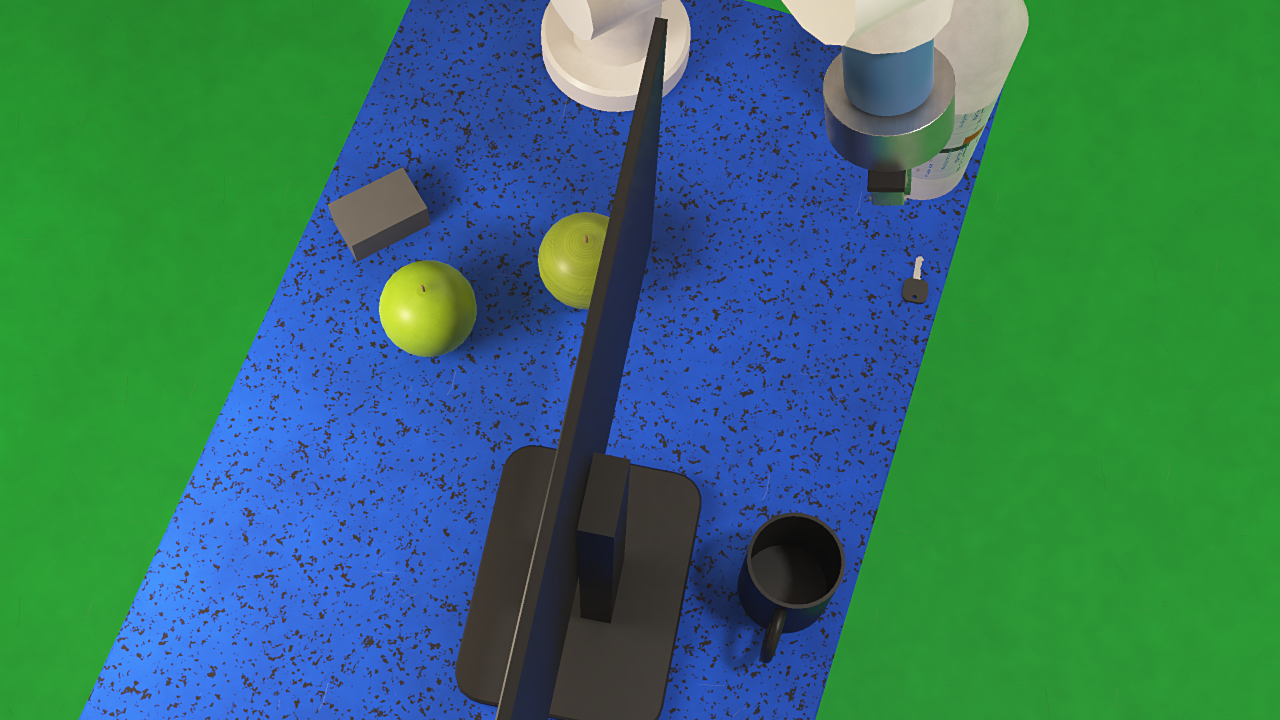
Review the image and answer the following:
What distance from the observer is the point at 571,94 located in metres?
1.502

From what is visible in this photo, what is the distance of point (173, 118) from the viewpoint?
2.214 meters

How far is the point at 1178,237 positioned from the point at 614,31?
106.6cm

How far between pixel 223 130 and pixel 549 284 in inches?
38.58

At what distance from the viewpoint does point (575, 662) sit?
131.6 centimetres

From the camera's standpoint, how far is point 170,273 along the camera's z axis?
2.132 meters

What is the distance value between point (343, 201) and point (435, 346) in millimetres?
167

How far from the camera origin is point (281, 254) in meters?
2.146

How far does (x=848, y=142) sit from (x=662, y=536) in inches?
17.06

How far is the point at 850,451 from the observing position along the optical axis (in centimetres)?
139.6

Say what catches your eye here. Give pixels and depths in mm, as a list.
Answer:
- key (915, 286): 1450 mm
- mug (789, 575): 1352 mm

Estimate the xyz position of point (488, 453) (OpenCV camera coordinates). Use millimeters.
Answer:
(-129, 79, 1388)

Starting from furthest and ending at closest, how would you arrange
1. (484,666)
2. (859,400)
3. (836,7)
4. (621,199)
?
1. (859,400)
2. (484,666)
3. (621,199)
4. (836,7)

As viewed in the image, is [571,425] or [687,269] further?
[687,269]

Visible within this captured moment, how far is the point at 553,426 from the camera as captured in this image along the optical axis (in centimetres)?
139.8

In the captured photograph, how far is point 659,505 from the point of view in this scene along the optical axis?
4.477 feet

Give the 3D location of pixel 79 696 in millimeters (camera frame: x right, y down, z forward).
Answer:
(-663, 398, 1933)

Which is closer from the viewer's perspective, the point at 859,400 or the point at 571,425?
the point at 571,425
